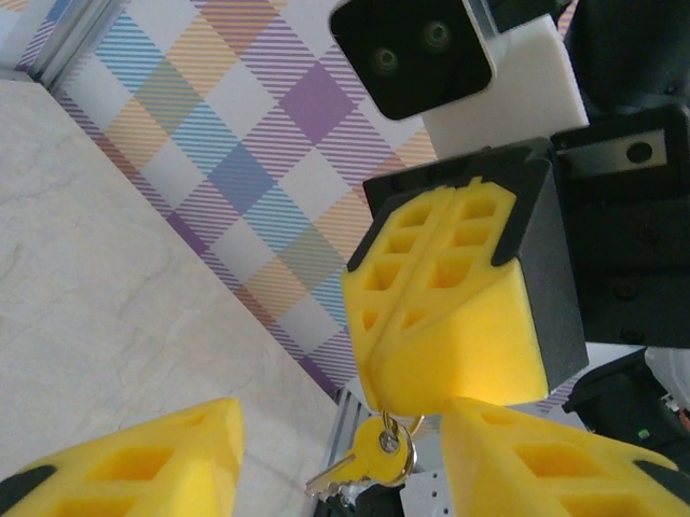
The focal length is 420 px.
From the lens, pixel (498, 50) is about 122mm away.
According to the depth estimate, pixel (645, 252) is 120mm from the camera.
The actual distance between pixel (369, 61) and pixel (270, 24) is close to 586mm.
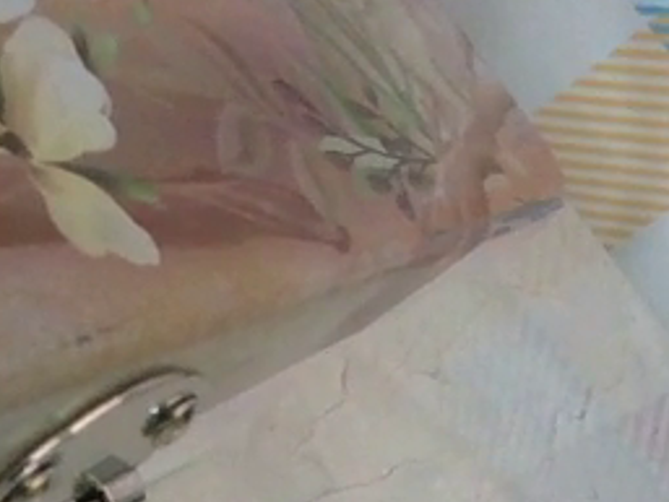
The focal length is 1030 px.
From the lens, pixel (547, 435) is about 336mm away.
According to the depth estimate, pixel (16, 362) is 67mm from the camera.
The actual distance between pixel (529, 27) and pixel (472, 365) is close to 313mm.
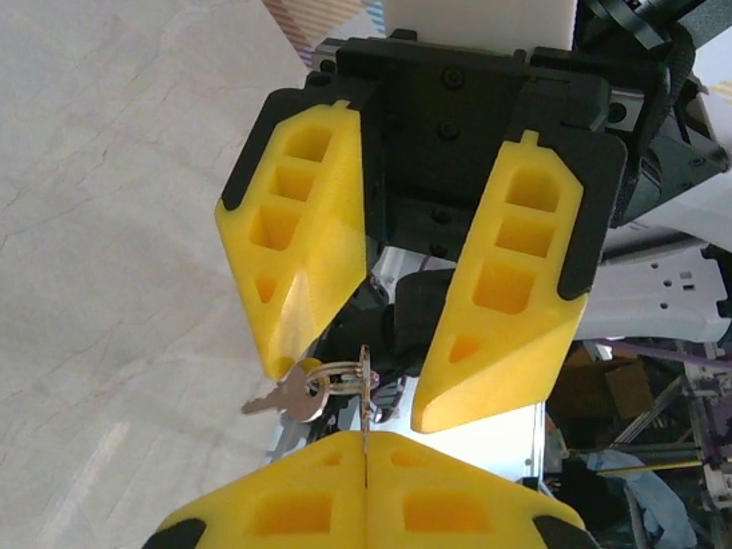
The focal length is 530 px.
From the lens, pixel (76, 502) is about 310mm away.
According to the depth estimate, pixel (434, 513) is 71mm from the camera.
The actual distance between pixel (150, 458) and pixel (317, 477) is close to 326mm.
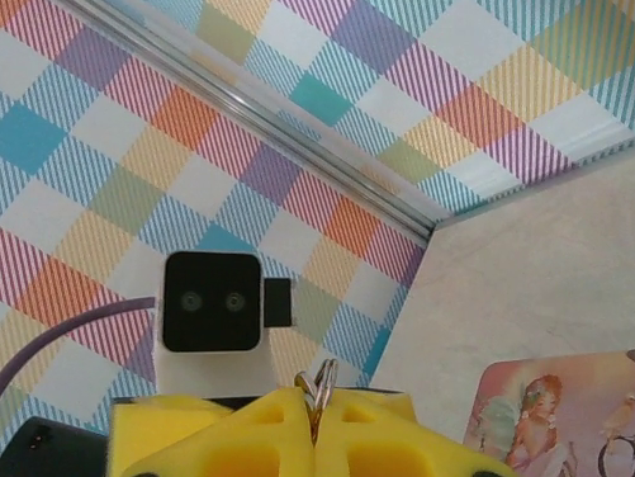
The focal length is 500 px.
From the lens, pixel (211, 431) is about 76mm away.
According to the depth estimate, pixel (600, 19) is 477mm from the camera.
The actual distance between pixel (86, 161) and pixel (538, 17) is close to 650mm.
